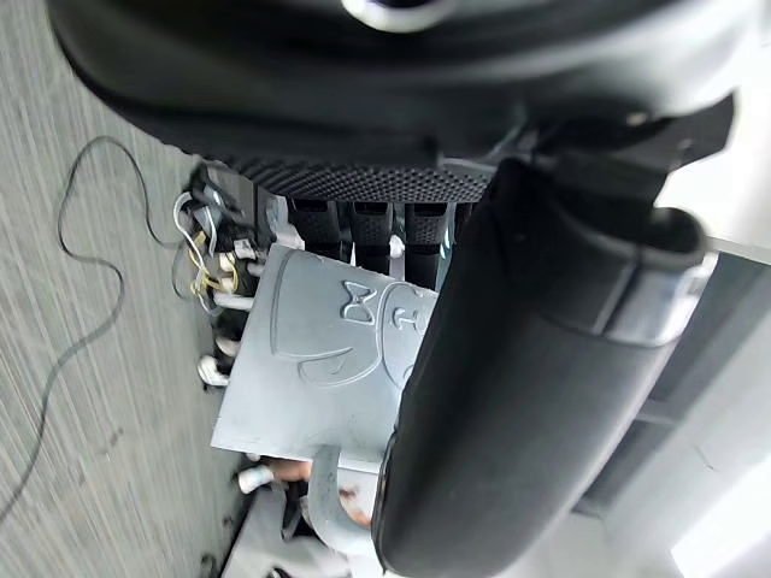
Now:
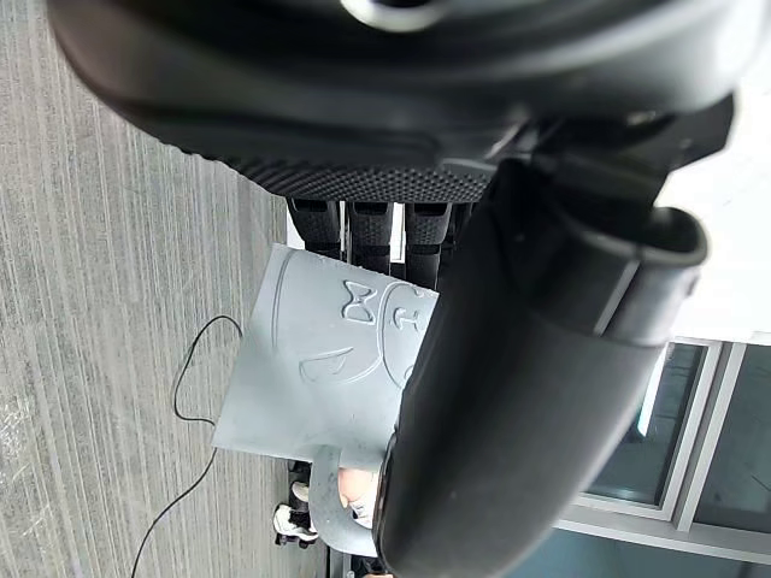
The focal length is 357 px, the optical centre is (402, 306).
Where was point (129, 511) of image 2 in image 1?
[27, 349]
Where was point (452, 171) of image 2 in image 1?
on the gripper
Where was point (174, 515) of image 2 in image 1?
[82, 358]
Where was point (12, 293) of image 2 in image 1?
out of view
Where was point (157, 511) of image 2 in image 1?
[61, 351]
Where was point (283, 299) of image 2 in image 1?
moved
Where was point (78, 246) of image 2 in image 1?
out of view
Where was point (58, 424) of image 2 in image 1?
out of view
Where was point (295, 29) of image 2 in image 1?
on the gripper
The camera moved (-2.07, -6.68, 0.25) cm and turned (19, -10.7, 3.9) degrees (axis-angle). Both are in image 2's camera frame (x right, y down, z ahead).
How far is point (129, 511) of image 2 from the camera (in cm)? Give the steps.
Same point in image 1: (27, 349)
Lens distortion: small
Without the rotation = (27, 349) rotated by (-19, 10.7, -3.9) degrees = (124, 484)
Shift in y = 484 - 511 = -27 px
Pixels from centre = 484 - 306 = 178 px
Depth = (focal length · move down - pixels from centre · move ahead) / shift = (357 · (-6.68) - 178 · 0.25) / (-27) = (-2384.76 - 44.5) / (-27) = -2429.26 / (-27) = 90.0 cm
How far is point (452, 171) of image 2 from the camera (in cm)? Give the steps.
Same point in image 1: it moves with the camera, so can't triangulate
Depth by eye ≈ 6.9 cm
